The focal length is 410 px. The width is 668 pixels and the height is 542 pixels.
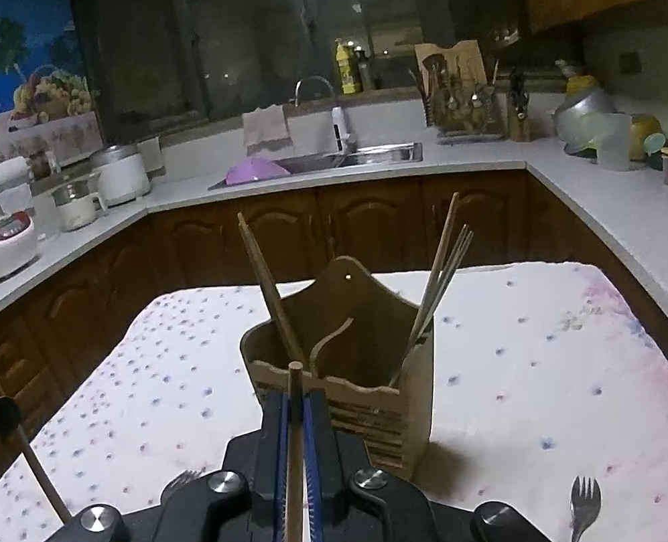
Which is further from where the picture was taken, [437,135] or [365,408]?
[437,135]

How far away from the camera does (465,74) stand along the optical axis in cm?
144.9

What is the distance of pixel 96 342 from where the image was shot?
1230 mm

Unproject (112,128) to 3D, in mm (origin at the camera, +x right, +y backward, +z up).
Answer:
(-1305, -2130, 888)

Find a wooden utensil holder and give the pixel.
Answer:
(348, 369)

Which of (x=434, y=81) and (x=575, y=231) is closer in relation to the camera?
(x=575, y=231)

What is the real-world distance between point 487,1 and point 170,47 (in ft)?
5.45

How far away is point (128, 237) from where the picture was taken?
1430 millimetres

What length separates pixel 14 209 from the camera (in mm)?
1363

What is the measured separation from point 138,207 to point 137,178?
0.811ft

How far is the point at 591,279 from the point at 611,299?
60 mm

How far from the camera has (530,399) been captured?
1.258 ft

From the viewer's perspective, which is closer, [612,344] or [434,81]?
[612,344]

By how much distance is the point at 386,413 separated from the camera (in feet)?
0.96

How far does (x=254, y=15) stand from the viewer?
1794 mm

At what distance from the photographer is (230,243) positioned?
1.53m

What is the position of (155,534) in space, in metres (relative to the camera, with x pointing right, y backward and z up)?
(-0.031, -0.057, -0.047)

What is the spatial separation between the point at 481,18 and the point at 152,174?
186.9cm
